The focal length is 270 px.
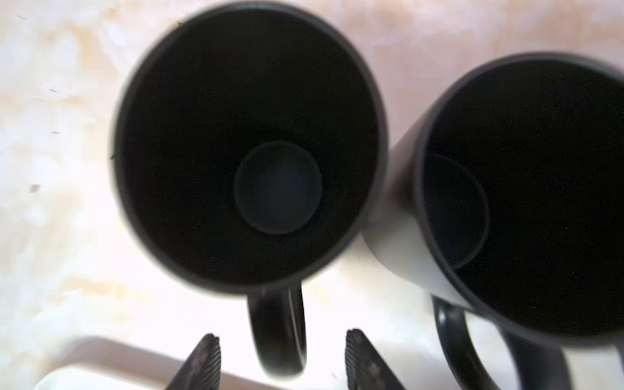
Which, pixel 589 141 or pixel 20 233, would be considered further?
pixel 20 233

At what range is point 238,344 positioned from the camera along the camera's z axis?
0.171 meters

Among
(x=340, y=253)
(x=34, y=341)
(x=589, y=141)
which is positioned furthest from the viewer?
(x=34, y=341)

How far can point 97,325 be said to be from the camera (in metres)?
0.171

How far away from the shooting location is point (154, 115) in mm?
92

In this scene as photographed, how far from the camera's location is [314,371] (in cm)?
17.0

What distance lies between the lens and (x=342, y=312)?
0.175 metres

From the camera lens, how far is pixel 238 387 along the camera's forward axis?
166 mm

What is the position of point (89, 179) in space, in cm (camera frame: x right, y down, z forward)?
(-16.4, -1.1, 18.3)

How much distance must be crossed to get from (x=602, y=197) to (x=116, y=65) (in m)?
0.284

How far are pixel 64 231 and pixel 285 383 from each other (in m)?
0.182

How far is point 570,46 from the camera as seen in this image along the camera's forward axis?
0.197 metres

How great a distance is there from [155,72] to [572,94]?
13.9 cm

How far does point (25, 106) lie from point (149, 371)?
0.695 ft

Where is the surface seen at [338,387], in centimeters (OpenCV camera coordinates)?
(1.4, 10.9, 16.9)

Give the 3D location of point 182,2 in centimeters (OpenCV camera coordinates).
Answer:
(-10.2, -14.1, 20.1)

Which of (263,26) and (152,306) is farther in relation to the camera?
(152,306)

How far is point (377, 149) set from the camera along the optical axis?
0.086 meters

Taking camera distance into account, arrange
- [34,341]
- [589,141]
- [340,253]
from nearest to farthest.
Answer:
1. [340,253]
2. [589,141]
3. [34,341]

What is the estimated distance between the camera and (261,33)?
0.095m

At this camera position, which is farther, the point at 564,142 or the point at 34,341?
the point at 34,341

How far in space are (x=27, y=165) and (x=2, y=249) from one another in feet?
0.198

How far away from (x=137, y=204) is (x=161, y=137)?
1.06 inches
